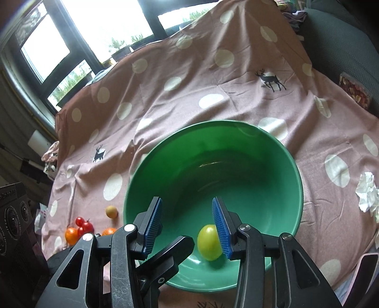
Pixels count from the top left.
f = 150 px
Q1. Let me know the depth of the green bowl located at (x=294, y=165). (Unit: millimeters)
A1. About 118 millimeters.

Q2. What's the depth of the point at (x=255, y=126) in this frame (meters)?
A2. About 0.165 meters.

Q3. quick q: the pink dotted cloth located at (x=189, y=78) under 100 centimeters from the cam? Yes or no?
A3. Yes.

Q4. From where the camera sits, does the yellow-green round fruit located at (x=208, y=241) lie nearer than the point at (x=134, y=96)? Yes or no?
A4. Yes.

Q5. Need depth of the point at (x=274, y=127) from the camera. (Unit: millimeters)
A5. About 252 millimeters.

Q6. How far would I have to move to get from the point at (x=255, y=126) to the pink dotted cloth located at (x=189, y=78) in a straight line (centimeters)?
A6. About 37.3 centimeters.

